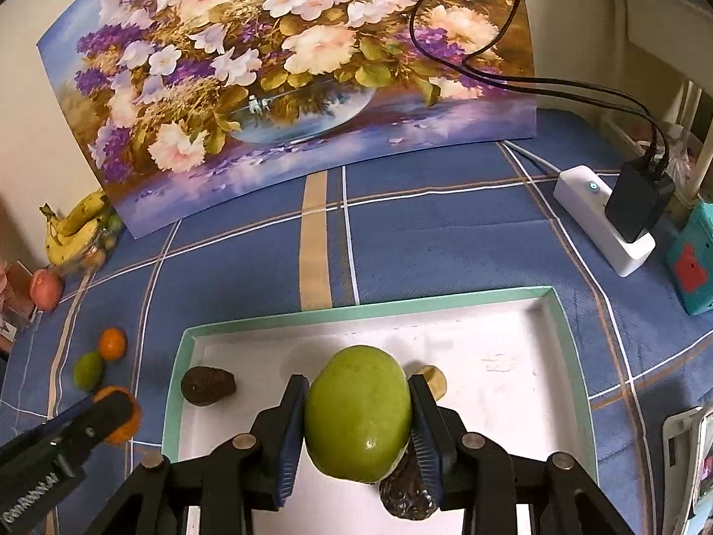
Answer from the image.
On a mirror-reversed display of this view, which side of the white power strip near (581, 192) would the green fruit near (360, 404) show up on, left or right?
Right
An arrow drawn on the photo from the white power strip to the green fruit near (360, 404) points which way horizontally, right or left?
Left
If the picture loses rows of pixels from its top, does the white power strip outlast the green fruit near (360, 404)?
No
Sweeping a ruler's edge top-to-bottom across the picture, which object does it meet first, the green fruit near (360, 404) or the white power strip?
The white power strip
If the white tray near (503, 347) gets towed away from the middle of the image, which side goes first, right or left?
Right
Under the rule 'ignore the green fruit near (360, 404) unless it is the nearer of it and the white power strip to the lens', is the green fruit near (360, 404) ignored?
No
